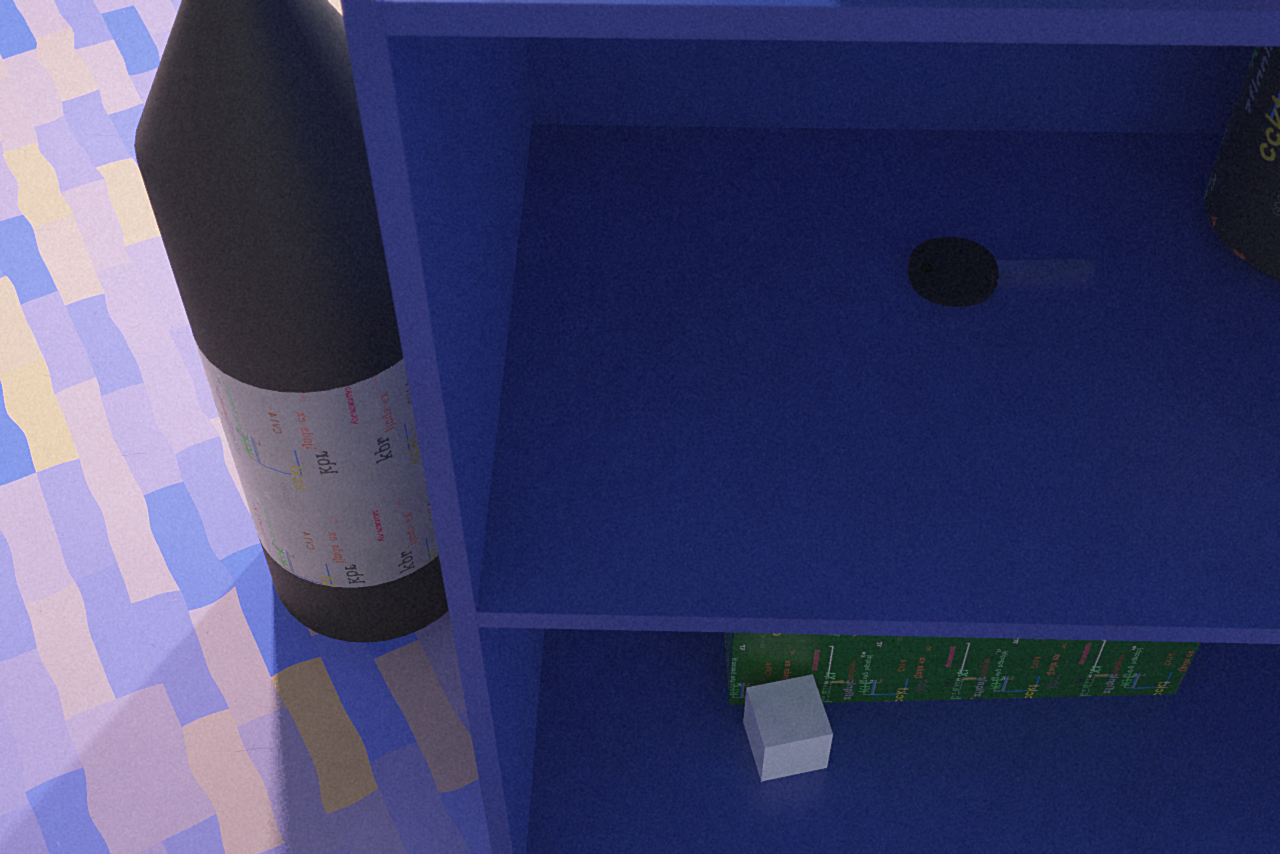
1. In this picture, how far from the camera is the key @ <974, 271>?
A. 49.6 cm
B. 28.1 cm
A.
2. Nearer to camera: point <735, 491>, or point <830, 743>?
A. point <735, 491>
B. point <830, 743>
A.
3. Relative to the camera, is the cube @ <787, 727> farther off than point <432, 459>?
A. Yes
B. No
A.
